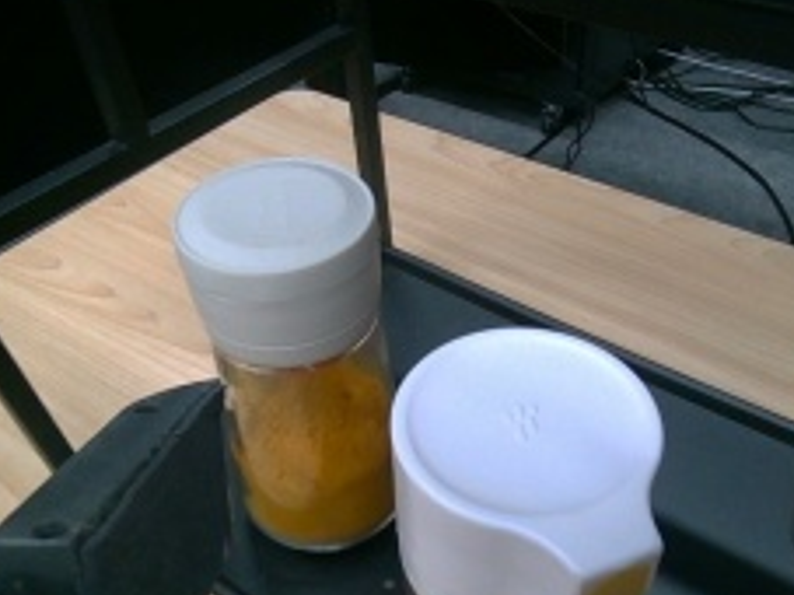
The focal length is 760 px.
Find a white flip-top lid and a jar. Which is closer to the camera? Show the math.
White flip-top lid: at (526, 428), depth ≈ 16.4 cm
Jar: at (274, 232), depth ≈ 20.2 cm
Compare the depths: 16.4 < 20.2
Answer: white flip-top lid
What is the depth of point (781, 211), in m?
1.509
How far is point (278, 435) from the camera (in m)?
0.243
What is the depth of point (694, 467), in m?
0.316
